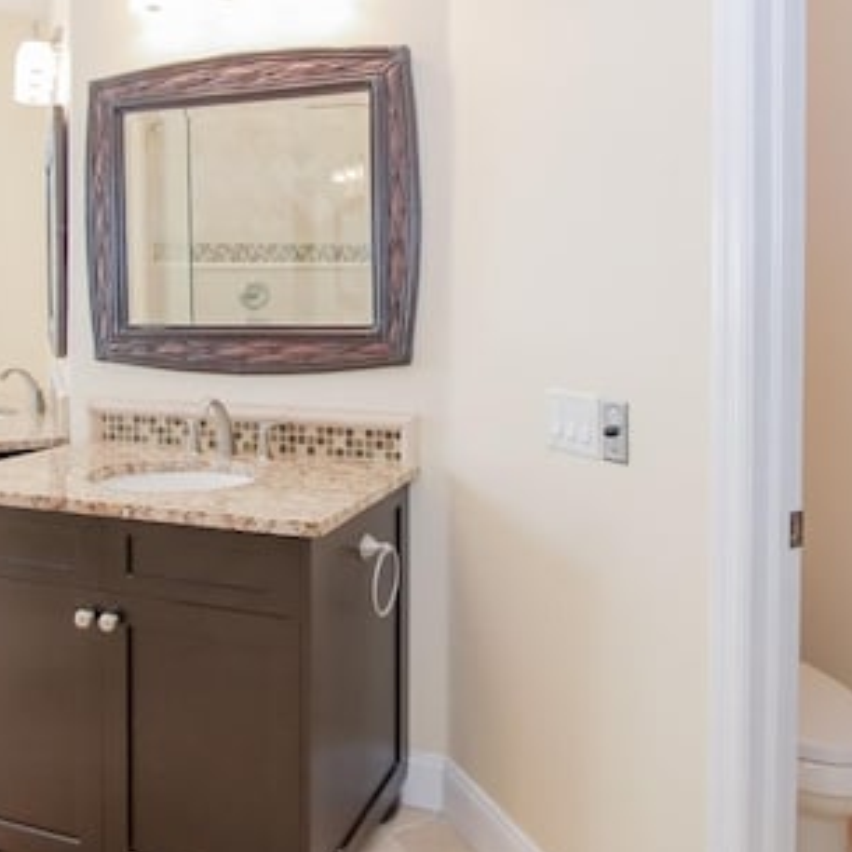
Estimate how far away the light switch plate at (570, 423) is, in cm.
171.5
